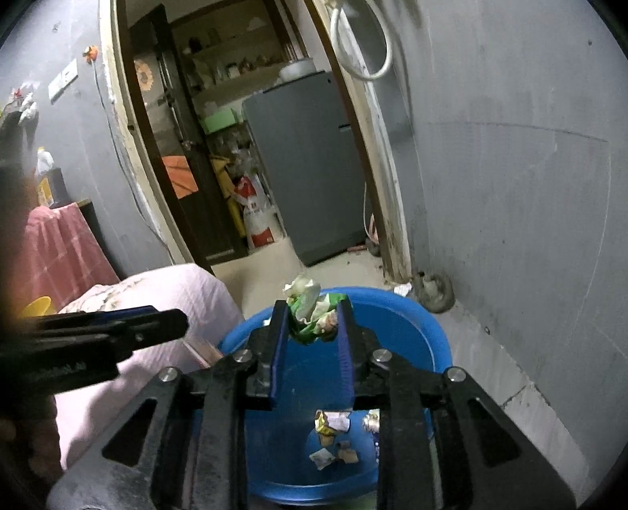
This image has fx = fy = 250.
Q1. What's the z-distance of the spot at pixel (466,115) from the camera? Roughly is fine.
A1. That's 40 cm.

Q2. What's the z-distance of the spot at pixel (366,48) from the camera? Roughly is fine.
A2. That's 52 cm.

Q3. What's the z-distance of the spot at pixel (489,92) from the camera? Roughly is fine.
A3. That's 30 cm.

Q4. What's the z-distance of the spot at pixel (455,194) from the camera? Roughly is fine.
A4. That's 58 cm.

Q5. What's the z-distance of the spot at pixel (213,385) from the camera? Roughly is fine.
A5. That's 6 cm.

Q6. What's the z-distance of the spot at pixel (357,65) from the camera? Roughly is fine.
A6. That's 56 cm.

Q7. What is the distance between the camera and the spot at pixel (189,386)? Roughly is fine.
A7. Somewhere near 7 cm.

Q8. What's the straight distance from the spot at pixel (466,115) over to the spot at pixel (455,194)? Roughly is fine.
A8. My estimate is 23 cm.

